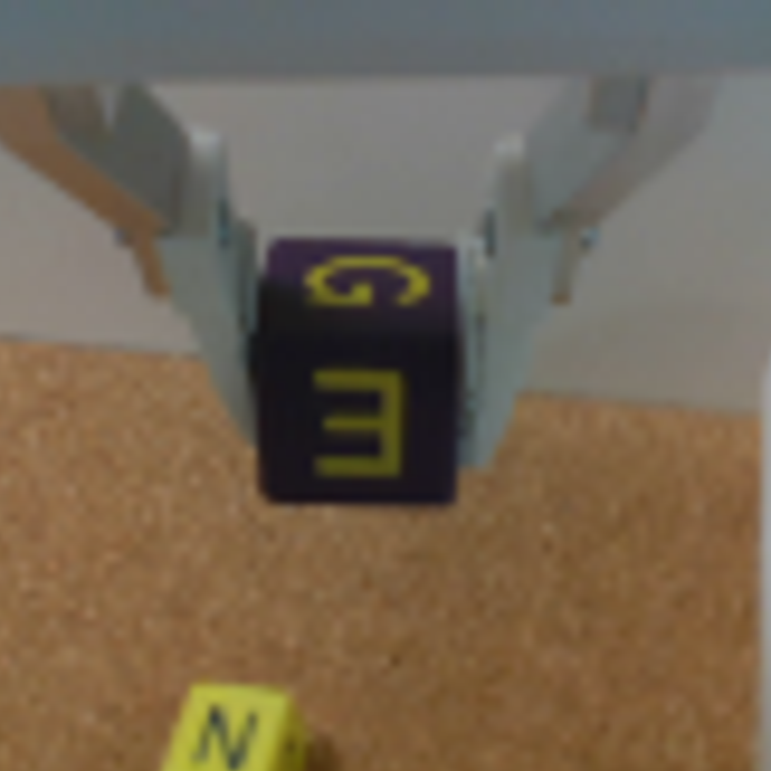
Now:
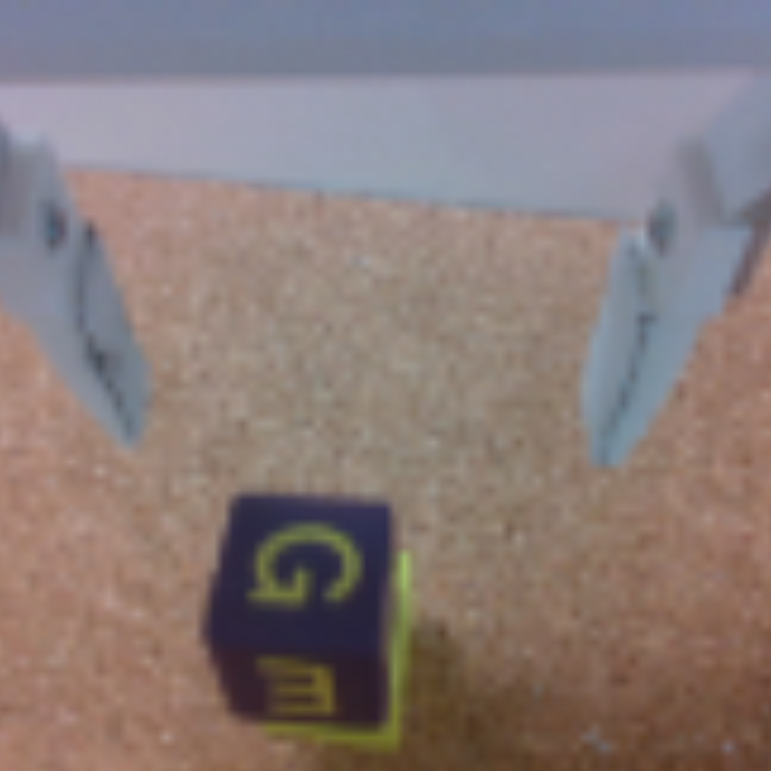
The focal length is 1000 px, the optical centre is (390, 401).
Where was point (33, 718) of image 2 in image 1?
out of view
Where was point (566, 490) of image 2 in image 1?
[442, 628]
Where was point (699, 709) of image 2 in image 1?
out of view
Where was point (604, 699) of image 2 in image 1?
out of view
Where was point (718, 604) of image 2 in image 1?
[544, 727]
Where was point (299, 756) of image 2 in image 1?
out of view
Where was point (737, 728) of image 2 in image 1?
out of view
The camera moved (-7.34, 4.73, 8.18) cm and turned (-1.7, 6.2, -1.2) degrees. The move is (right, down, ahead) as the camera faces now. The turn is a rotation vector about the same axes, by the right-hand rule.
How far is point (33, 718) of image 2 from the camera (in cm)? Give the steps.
In image 1: out of view, so can't triangulate
Depth by eye ≈ 24.5 cm
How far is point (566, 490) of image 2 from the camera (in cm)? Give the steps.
In image 1: (442, 628)
Lens distortion: small
Corrected for the turn = (442, 628) rotated by (1.7, -6.2, 1.2) degrees = (329, 597)
Parallax in x = 329 − 566 = -237 px
Pixels from centre = 329 − 390 = -61 px
Depth = (focal length × move right − pixels from centre × move ahead) ÷ parallax = (1000 × (-7.34) − (-61) × 8.18) ÷ (-237) = (-7340 − (-498.98)) ÷ (-237) = -6841.02 ÷ (-237) = 28.9 cm
